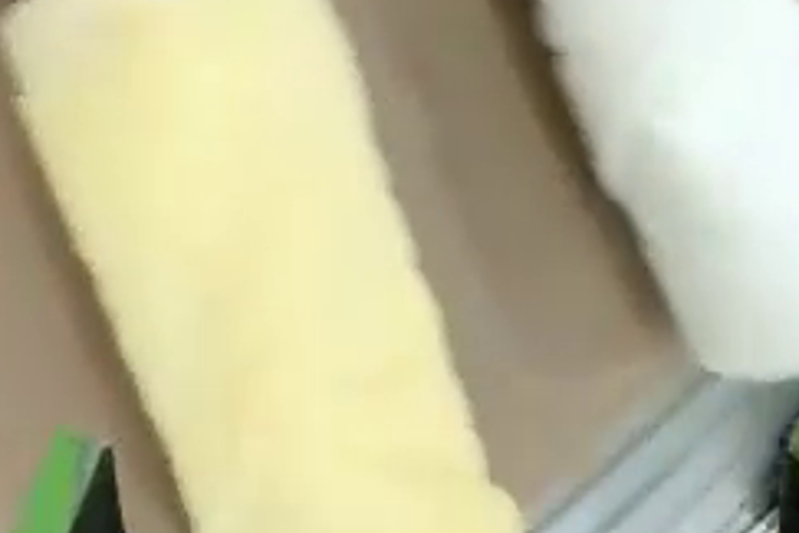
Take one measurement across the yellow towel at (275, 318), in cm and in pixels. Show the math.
Physical span ≈ 7.8 cm
Edge pixels: (133, 377), (420, 260)
Apparent span = √((420 − 133)² + (377 − 260)²) = 310 px
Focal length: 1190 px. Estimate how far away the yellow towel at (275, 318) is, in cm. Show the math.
Distance = focal length × physical span ÷ apparent span = 1190 × 7.8 ÷ 310 = 29.9 cm
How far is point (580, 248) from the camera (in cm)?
41.7
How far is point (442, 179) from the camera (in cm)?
38.3
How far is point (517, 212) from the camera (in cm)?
40.2
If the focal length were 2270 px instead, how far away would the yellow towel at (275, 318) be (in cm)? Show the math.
Distance = focal length × physical span ÷ apparent span = 2270 × 7.8 ÷ 310 = 57.1 cm
